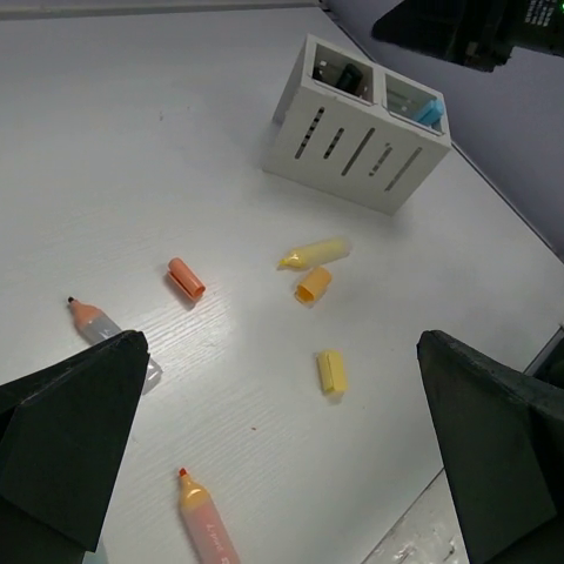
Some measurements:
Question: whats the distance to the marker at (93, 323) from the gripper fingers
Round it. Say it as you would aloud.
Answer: twenty-nine centimetres

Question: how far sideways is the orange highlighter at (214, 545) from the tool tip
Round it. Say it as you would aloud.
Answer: left: six centimetres

